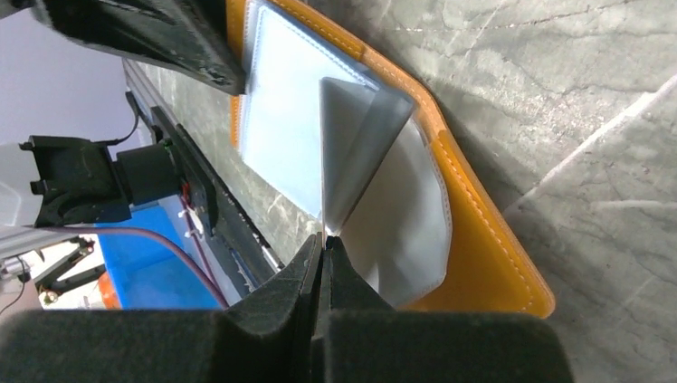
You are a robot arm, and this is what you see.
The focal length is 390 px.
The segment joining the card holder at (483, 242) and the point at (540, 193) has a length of 0.8 inches.
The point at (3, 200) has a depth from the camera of 13.2 inches.
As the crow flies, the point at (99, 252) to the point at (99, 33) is 54.1 inches.
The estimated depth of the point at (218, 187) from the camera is 15.0 inches.
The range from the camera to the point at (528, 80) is 4.0 inches.
